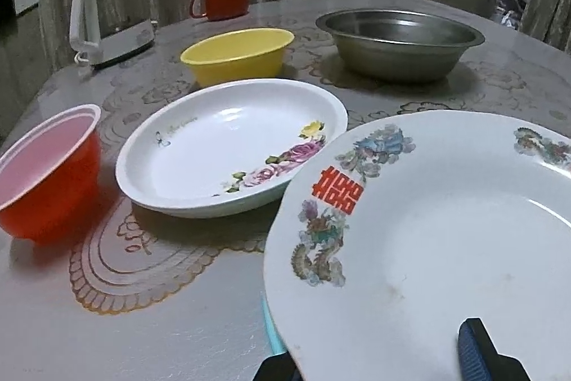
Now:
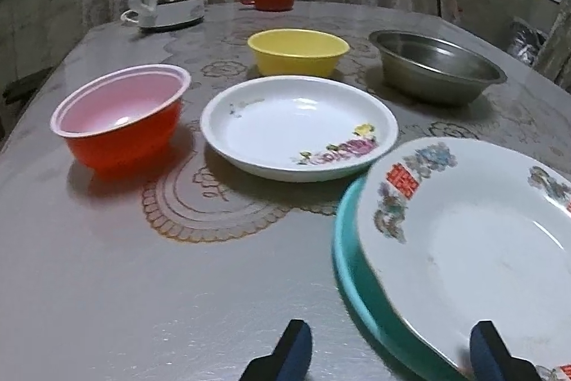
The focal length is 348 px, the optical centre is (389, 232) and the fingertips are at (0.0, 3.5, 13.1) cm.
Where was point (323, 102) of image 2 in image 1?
[258, 107]
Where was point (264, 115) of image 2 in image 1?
[192, 137]
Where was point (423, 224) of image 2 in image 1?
[374, 244]
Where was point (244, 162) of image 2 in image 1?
[156, 205]
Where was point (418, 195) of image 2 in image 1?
[363, 204]
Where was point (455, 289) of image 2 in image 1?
[432, 327]
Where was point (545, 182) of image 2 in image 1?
[537, 145]
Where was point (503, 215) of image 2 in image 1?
[491, 203]
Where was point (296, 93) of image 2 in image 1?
[231, 103]
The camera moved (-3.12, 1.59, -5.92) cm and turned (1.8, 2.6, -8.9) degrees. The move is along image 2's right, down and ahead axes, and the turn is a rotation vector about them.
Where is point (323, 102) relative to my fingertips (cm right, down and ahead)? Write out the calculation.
Same point in image 1: (258, 107)
Lens distortion: large, but it mostly cancels out here
Without the rotation = (258, 107) rotated by (-1.8, -2.6, 8.9) degrees = (262, 97)
Parallax in x = 262 - 323 = -61 px
Pixels from centre = 262 - 389 = -127 px
Depth = (focal length * move right - pixels from centre * move ahead) / parallax = (348 * (-3.12) - (-127) * (-5.92)) / (-61) = (-1085.76 - 751.84) / (-61) = -1837.6 / (-61) = 30.1 cm
Right of the camera: about -6.1 cm
Down from the camera: about -12.1 cm
From the fingertips = (right, down, depth) - fingertips = (-6.1, -12.1, 30.1) - (0.0, 3.5, 13.1) = (-6.1, -15.6, 17.0) cm
If I closed now, would that point be between the fingertips? no
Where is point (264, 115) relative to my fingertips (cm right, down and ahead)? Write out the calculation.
Same point in image 1: (192, 137)
Lens distortion: too large to triangulate
Depth by eye: about 27.4 cm
Right of the camera: about -10.8 cm
Down from the camera: about -10.1 cm
From the fingertips = (right, down, depth) - fingertips = (-10.8, -10.1, 27.4) - (0.0, 3.5, 13.1) = (-10.8, -13.6, 14.3) cm
If I closed now, would that point be between the fingertips? no
